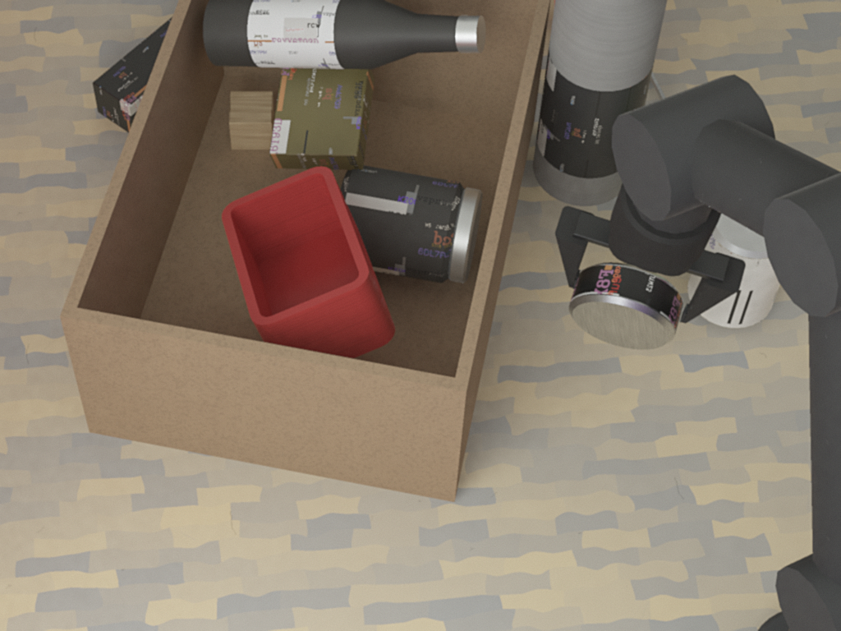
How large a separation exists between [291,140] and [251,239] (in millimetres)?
95

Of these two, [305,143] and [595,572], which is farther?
[305,143]

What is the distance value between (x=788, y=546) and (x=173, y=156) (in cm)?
60.1

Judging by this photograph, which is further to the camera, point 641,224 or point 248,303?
point 248,303

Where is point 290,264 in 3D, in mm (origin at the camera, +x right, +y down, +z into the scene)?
(-106, -41, 1415)

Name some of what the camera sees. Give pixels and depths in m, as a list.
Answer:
- jar (414,223): 1.427 m
- bin (305,264): 1.410 m

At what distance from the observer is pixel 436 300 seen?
1482 millimetres

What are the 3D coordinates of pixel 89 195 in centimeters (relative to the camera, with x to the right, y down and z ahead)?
(-29.2, -10.5, 153.5)

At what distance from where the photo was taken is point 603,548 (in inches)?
53.60

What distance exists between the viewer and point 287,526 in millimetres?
1363

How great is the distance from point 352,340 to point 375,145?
0.309 metres

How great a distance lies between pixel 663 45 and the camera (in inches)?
65.17

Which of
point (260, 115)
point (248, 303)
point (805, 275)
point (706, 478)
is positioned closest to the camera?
point (805, 275)

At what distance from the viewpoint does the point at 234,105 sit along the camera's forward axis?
5.069 ft

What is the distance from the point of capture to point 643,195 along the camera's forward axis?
1.118 meters

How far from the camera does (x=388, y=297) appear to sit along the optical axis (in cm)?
148.2

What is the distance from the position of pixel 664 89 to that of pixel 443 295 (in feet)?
1.038

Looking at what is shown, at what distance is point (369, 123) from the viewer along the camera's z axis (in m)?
1.587
